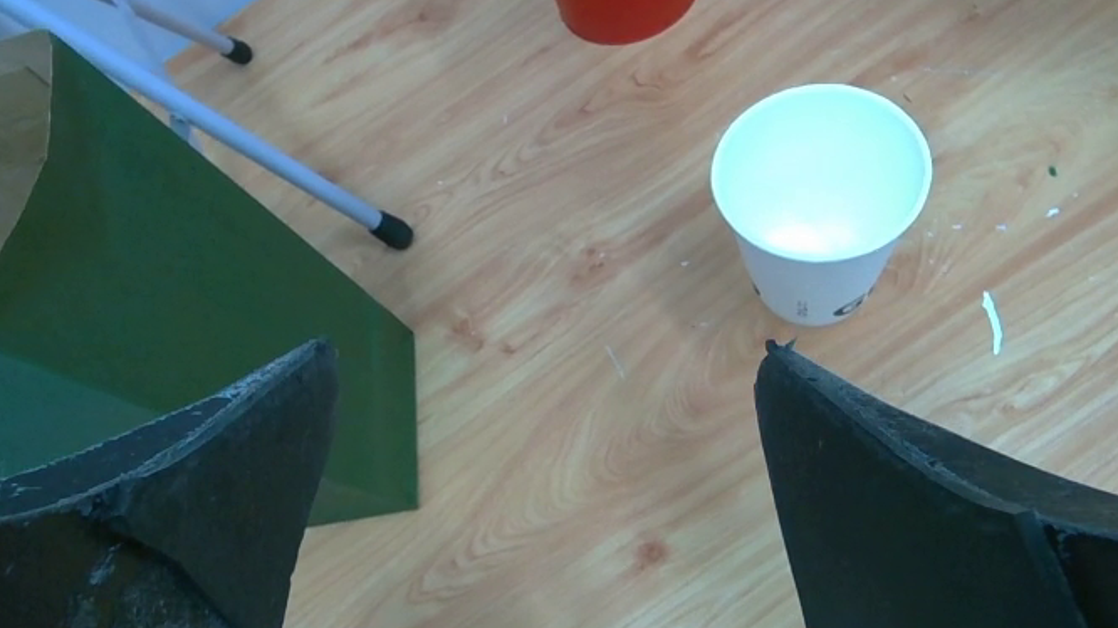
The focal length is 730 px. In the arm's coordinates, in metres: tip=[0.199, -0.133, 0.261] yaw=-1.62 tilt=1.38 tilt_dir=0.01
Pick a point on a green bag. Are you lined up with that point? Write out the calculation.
Green bag: at (67, 281)
Where the gripper would land if it went straight down: (699, 531)
Offset right in the picture ≈ -0.151 m
Offset up in the picture ≈ 0.043 m
Picture right, in the arm's axes = (cos(yaw), sin(yaw)) = (cos(-1.62), sin(-1.62)) = (-0.049, -0.999)
Picture up, in the arm's axes = (-sin(yaw), cos(yaw)) = (0.999, -0.049)
Move = offset right * picture right + offset up * picture up = -0.151 * (-0.049, -0.999) + 0.043 * (0.999, -0.049) = (0.050, 0.149) m
Target = tip + move = (0.199, -0.133) + (0.050, 0.149) = (0.249, 0.016) m
Length of the move = sqrt(0.050^2 + 0.149^2) = 0.157 m
Lined up (within 0.02 m)? 0.157 >= 0.02, so no
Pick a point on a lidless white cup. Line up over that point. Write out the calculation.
Lidless white cup: at (820, 175)
Where the gripper would land if it went straight down: (699, 531)
Offset right in the picture ≈ 0.082 m
Offset up in the picture ≈ 0.153 m
Picture right, in the arm's axes = (cos(yaw), sin(yaw)) = (cos(-1.62), sin(-1.62)) = (-0.049, -0.999)
Picture up, in the arm's axes = (-sin(yaw), cos(yaw)) = (0.999, -0.049)
Move = offset right * picture right + offset up * picture up = 0.082 * (-0.049, -0.999) + 0.153 * (0.999, -0.049) = (0.149, -0.089) m
Target = tip + move = (0.199, -0.133) + (0.149, -0.089) = (0.348, -0.222) m
Length of the move = sqrt(0.149^2 + (-0.089)^2) = 0.174 m
Lined up already (within 0.02 m)? 0.174 >= 0.02, so no
